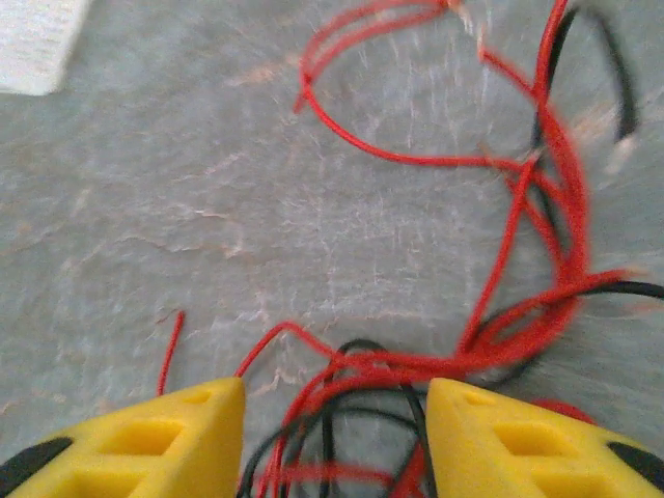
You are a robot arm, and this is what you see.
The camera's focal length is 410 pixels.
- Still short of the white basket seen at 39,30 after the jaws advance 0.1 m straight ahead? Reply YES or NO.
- YES
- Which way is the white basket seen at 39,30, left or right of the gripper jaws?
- Left
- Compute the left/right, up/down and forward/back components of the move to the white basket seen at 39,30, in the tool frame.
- 0.228 m left / 0.086 m up / 0.282 m forward
